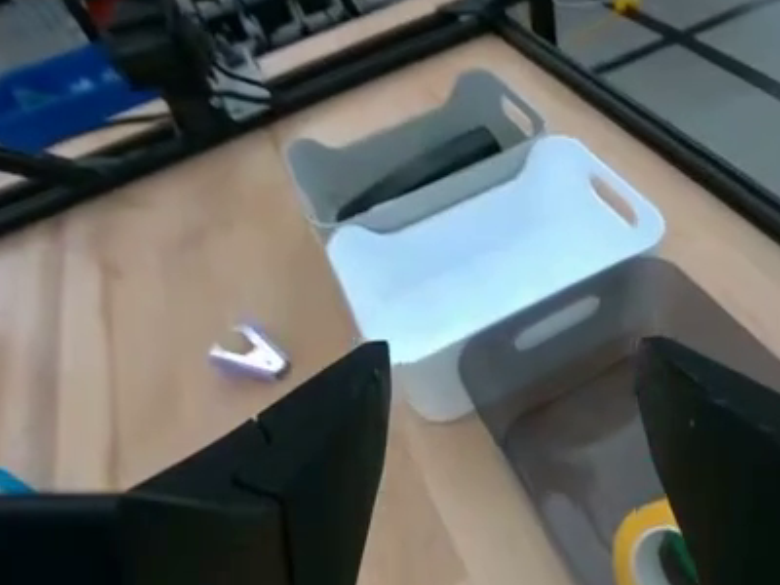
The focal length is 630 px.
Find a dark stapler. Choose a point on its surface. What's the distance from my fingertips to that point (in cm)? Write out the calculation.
Where the fingertips would meet: at (511, 361), depth ≈ 10.9 cm
Dark stapler: at (418, 164), depth ≈ 51.7 cm
Ahead = object depth - fingertip depth = 51.7 - 10.9 = 40.8 cm
Right of the fingertips ≈ -3.7 cm
Down from the fingertips ≈ -9.2 cm
Distance = √(ahead² + right² + down²) = √(40.8² + (-3.7)² + (-9.2)²) = 42.0 cm
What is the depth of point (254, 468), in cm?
6.2
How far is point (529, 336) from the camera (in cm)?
37.1
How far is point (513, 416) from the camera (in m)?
0.401
